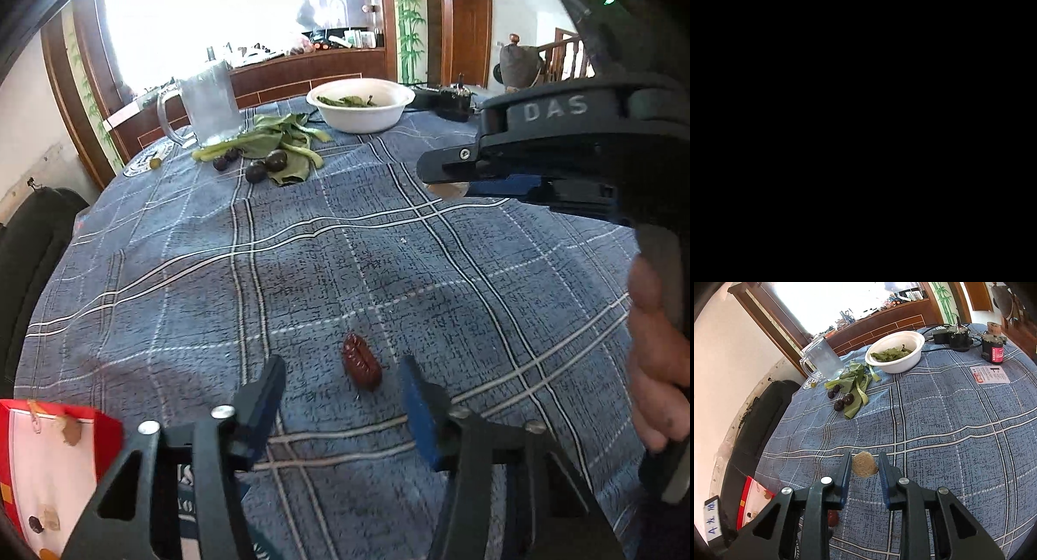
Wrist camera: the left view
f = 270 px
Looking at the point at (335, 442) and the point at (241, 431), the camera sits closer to the point at (241, 431).
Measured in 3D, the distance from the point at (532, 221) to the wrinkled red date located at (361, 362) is 21cm.
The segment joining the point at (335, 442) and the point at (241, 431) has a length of 6cm.
